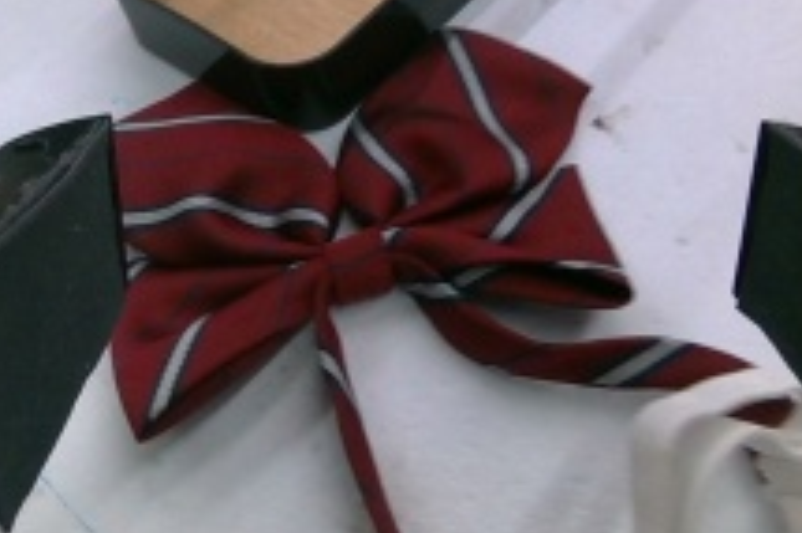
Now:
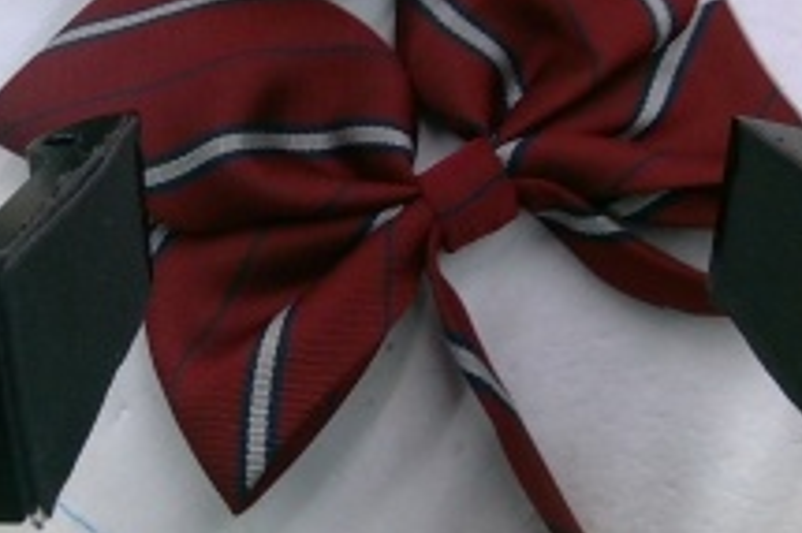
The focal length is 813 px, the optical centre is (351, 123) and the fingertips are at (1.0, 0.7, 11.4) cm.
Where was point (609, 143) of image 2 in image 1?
[465, 238]
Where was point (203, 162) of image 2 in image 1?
[177, 212]
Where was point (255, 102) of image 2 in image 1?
[224, 180]
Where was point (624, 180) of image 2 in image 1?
[467, 256]
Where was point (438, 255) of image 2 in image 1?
[330, 303]
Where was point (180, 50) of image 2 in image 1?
[183, 145]
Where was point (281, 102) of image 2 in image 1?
[245, 187]
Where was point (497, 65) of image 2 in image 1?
[402, 185]
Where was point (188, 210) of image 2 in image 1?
[160, 246]
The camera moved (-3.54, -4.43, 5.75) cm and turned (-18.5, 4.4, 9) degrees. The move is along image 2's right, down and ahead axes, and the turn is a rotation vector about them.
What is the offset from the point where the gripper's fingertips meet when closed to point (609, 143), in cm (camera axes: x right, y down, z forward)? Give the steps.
Same point in image 1: (465, 238)
Lens distortion: small
Without the rotation = (465, 238) rotated by (18.5, -4.4, -9) degrees = (398, -40)
Parallax in x = 398 − 609 = -211 px
Pixels from centre = 398 − 351 = 47 px
Depth = (focal length × move right − pixels from centre × move ahead) / parallax = (813 × (-3.54) − 47 × 5.75) / (-211) = (-2878.02 − 270.25) / (-211) = -3148.27 / (-211) = 14.9 cm
Right of the camera = (x − centre x) × depth / focal length = (609 − 351) × 14.9 / 813 = 4.7 cm
Down from the camera = (y − centre y) × depth / focal length = (143 − 123) × 14.9 / 813 = 0.4 cm
From the fingertips = (right, down, depth) − fingertips = (4.7, 0.4, 14.9) − (1.0, 0.7, 11.4) = (3.7, -0.3, 3.5) cm
Between the fingers? no
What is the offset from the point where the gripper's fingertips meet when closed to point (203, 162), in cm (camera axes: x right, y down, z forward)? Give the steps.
Same point in image 1: (177, 212)
Lens distortion: small
Without the rotation = (177, 212) rotated by (18.5, -4.4, -9) degrees = (103, -21)
Parallax in y = -21 − 162 = -183 px
Pixels from centre = -21 − 123 = -144 px
Depth = (focal length × move down − pixels from centre × move ahead) / parallax = (813 × (-4.43) − (-144) × 5.75) / (-183) = (-3601.59 − (-828)) / (-183) = -2773.59 / (-183) = 15.2 cm
Right of the camera = (x − centre x) × depth / focal length = (203 − 351) × 15.2 / 813 = -2.8 cm
Down from the camera = (y − centre y) × depth / focal length = (162 − 123) × 15.2 / 813 = 0.7 cm
From the fingertips = (right, down, depth) − fingertips = (-2.8, 0.7, 15.2) − (1.0, 0.7, 11.4) = (-3.8, 0.0, 3.8) cm
Between the fingers? no
